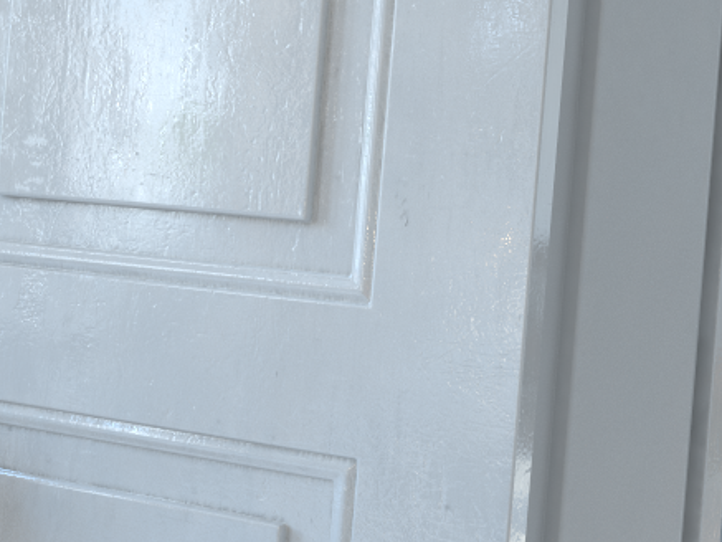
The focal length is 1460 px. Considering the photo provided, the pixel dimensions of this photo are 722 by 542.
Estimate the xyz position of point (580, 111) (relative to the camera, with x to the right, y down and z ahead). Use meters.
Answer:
(0.16, -0.12, 1.08)

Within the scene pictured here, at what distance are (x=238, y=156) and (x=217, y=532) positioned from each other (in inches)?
11.3

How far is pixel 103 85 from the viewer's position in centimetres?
118

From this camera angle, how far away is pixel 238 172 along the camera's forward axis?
3.68ft

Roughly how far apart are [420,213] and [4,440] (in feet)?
1.40

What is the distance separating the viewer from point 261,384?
3.65 ft

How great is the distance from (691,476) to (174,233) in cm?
51

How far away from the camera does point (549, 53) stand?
1005mm

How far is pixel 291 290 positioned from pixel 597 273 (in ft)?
0.75

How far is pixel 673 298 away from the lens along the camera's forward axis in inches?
47.3

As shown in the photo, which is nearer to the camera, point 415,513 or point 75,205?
point 415,513

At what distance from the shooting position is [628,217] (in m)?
1.13

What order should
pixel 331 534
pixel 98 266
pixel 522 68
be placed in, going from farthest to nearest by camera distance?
pixel 98 266, pixel 331 534, pixel 522 68

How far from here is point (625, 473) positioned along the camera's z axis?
1.16 meters

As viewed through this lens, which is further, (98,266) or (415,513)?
(98,266)

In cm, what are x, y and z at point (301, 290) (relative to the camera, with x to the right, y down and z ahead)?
(-4, 1, 110)

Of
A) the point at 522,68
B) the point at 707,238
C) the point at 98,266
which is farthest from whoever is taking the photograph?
the point at 707,238

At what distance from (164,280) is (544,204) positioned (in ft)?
1.05

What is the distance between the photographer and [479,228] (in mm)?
1026

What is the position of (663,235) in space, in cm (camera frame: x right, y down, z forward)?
(24, -3, 118)

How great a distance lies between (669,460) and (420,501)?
0.28m

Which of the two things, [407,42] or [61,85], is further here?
[61,85]

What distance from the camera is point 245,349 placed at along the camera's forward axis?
1.12 meters
